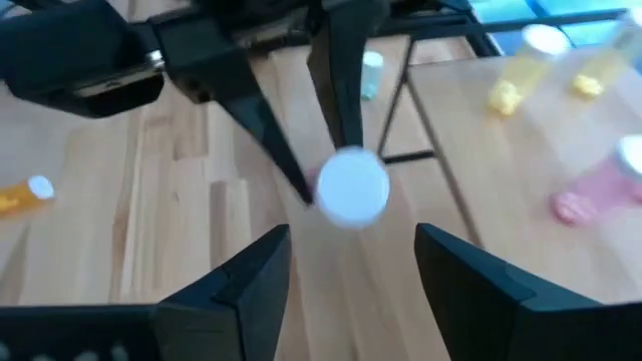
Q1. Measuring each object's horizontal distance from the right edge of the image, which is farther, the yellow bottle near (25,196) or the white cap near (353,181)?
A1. the yellow bottle

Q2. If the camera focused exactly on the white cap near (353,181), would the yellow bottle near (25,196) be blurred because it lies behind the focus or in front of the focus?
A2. behind the focus

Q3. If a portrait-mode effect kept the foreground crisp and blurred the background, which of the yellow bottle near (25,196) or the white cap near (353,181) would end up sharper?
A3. the white cap

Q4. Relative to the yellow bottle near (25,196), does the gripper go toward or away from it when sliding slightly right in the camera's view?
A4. away from

